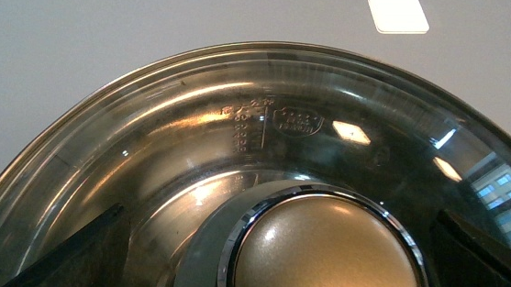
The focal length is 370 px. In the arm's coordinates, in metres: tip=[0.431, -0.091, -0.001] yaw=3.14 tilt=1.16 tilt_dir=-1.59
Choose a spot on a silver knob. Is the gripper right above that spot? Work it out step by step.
Silver knob: pixel (328, 279)
Going straight down, the gripper lands at: (277, 219)
Gap right in the image: about 0.007 m
Gap up in the image: about -0.021 m
Image right, in the arm's axes = (cos(yaw), sin(yaw)) = (cos(3.14), sin(3.14)) = (-1.000, 0.002)
Image up, in the arm's axes = (-sin(yaw), cos(yaw)) = (-0.002, -1.000)
Move = gap right * image right + gap up * image up = 0.007 * (-1.000, 0.002) + (-0.021) * (-0.002, -1.000) = (-0.007, 0.021) m
New position = tip + move = (0.431, -0.091) + (-0.007, 0.021) = (0.424, -0.070) m
Distance to move = sqrt((-0.007)^2 + 0.021^2) = 0.022 m
Lined up (within 0.02 m)? 0.022 >= 0.02, so no
